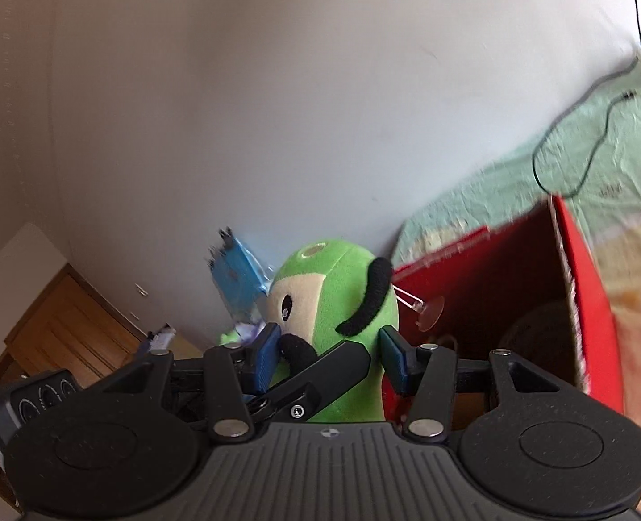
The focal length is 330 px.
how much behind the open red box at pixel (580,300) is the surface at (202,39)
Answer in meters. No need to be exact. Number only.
0.47
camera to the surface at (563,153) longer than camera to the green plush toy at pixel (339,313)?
Yes
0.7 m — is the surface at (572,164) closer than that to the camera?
Yes
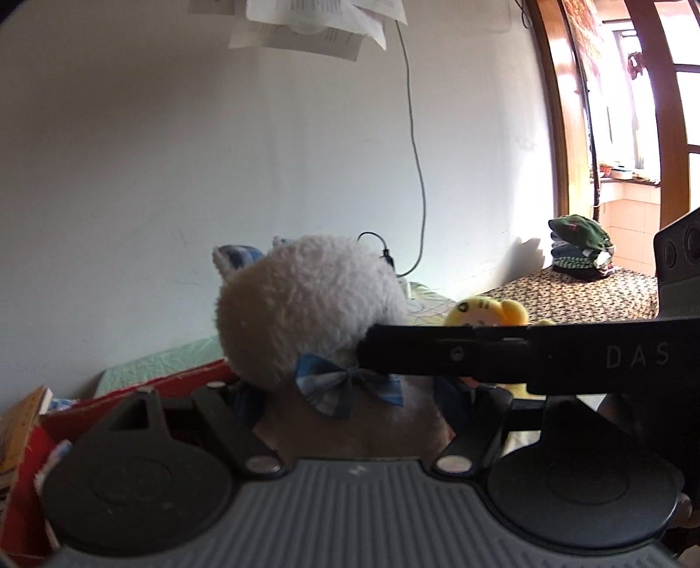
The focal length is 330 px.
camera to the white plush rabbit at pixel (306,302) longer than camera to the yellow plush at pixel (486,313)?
No
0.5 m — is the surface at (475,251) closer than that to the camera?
No
